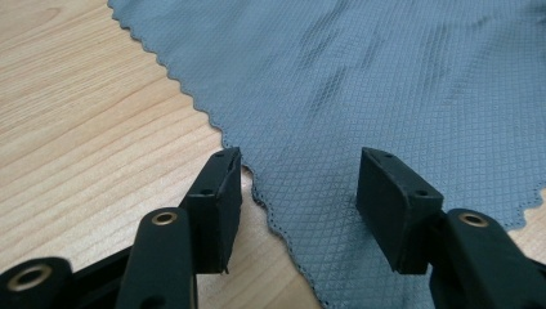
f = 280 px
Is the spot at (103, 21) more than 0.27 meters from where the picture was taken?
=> no
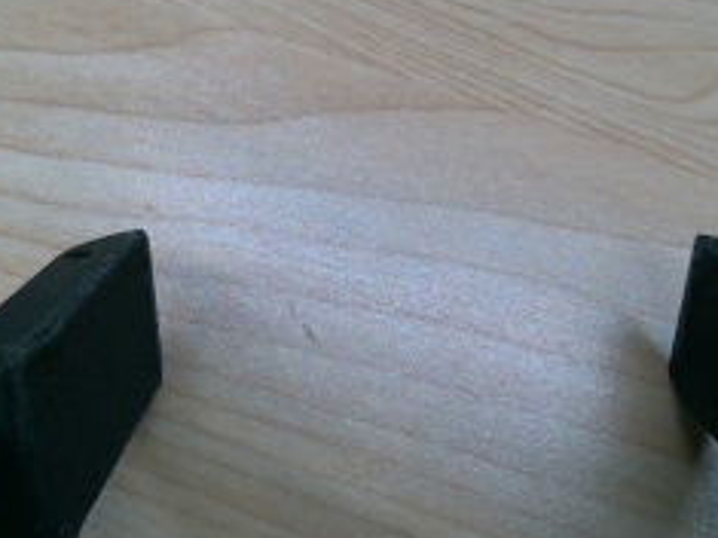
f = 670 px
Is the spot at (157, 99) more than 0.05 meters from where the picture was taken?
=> yes
